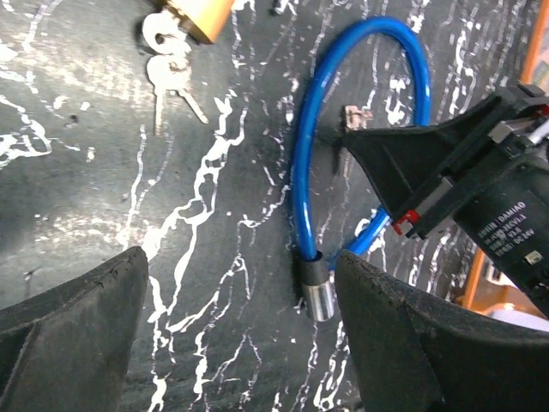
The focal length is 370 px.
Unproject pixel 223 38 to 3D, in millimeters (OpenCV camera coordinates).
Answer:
(-30, -99, 217)

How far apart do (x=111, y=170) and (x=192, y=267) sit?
0.084 m

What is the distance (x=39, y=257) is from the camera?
17.6 centimetres

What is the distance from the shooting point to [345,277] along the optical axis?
0.135 metres

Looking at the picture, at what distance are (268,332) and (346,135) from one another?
17.3 cm

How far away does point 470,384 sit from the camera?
0.063 m

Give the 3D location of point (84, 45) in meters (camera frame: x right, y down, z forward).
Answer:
(-0.090, -0.076, 0.168)

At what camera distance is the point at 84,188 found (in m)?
0.183

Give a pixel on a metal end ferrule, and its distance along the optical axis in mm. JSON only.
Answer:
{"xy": [317, 296], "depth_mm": 308}

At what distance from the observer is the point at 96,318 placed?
95mm

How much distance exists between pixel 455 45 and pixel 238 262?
1.084 ft

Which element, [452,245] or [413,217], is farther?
[452,245]

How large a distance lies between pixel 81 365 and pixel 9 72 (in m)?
0.135

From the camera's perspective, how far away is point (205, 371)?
10.72 inches

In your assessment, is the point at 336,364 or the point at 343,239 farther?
the point at 336,364

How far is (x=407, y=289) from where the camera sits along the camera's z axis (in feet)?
0.333

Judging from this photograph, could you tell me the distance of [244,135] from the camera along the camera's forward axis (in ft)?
0.800
